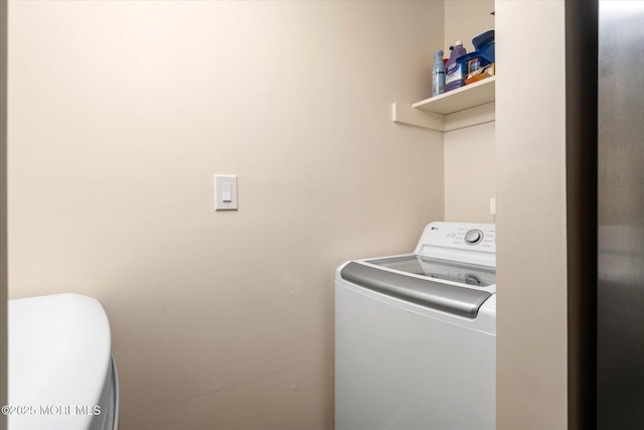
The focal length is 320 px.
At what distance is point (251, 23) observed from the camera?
1.13m

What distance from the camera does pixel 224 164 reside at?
1.09m

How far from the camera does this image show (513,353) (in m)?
0.55

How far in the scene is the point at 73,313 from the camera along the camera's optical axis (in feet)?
2.24

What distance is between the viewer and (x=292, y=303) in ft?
4.07

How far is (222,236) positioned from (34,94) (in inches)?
24.6

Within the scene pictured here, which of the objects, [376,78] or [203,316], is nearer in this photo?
[203,316]

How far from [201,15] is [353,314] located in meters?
1.15

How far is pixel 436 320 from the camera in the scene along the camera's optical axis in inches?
33.7

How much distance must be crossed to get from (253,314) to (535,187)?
97cm

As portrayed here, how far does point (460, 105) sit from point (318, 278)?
1089mm

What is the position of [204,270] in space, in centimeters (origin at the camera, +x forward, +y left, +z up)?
(107, 40, -19)

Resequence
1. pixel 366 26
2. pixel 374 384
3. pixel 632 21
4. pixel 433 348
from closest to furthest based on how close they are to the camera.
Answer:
1. pixel 632 21
2. pixel 433 348
3. pixel 374 384
4. pixel 366 26

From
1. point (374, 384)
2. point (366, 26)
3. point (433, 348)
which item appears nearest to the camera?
point (433, 348)

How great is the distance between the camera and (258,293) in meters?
1.17

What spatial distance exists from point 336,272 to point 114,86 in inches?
37.6

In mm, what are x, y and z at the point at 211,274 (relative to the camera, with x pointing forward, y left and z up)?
(1081, 378, -204)

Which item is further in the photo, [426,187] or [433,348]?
[426,187]

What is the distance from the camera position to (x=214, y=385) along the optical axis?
3.57 feet

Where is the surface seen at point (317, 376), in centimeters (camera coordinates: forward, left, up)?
(131, 2, -67)

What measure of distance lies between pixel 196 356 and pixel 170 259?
0.34 meters

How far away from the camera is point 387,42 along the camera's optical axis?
1494 mm

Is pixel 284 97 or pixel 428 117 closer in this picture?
pixel 284 97
